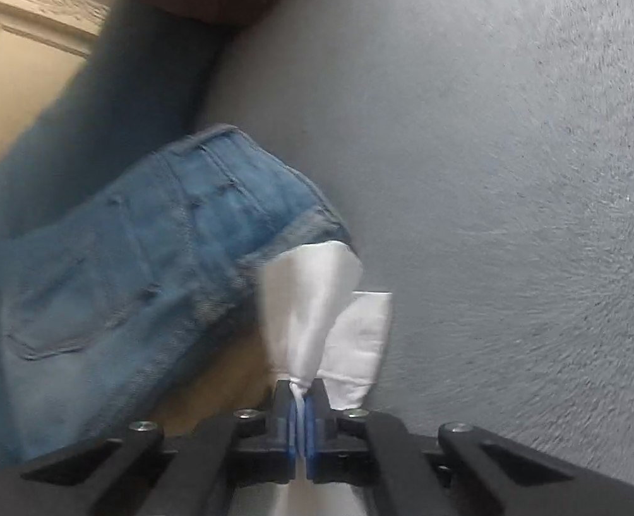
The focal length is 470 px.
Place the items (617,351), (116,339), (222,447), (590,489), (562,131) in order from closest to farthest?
(590,489) < (222,447) < (617,351) < (562,131) < (116,339)

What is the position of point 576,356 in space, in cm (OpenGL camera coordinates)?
(9.7, -3.5, -15.4)

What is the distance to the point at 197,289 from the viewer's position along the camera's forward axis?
0.778ft

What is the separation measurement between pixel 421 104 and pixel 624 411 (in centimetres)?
20.8

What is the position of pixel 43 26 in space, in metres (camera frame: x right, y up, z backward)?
(-0.602, 0.538, -0.833)

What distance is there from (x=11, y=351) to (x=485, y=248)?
0.296 meters

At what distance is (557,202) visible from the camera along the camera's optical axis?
0.180 metres

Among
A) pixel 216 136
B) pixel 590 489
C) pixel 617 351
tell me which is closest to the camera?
pixel 590 489

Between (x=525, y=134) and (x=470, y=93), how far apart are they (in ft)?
0.167

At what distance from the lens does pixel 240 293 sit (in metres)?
0.232

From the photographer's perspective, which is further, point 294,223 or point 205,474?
point 294,223

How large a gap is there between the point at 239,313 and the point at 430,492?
0.178m

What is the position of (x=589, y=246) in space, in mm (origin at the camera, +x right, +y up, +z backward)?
(107, 7, -163)

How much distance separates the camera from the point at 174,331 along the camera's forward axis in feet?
0.760

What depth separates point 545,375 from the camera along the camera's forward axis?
162 mm

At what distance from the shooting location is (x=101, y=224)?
0.979 feet

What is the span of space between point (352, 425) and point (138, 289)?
0.184m

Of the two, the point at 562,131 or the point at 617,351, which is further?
the point at 562,131

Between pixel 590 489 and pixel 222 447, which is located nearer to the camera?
pixel 590 489

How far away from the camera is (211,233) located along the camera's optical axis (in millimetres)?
251

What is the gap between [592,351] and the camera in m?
0.150

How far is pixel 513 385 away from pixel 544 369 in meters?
0.015

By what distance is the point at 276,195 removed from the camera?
252 millimetres
